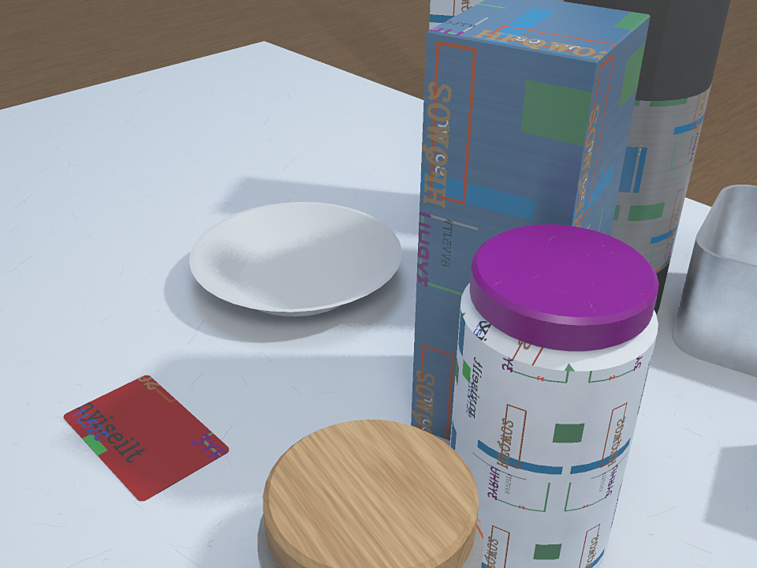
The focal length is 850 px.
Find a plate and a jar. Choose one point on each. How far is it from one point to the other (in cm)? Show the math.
Plate: pixel (296, 257), depth ≈ 60.6 cm
Jar: pixel (551, 389), depth ≈ 30.7 cm
Gap in the image plane ≈ 13.5 cm
Depth gap = 60.6 − 30.7 = 29.9 cm
Total distance = √(gap in the image plane² + depth gap²) = √(13.5² + 29.9²) = 32.8 cm
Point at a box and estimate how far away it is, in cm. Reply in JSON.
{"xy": [512, 151], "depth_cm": 35.3}
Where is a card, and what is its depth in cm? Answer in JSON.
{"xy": [145, 436], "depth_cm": 45.6}
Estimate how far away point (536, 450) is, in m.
0.324
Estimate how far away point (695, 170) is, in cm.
247.3
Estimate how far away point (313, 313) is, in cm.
54.8
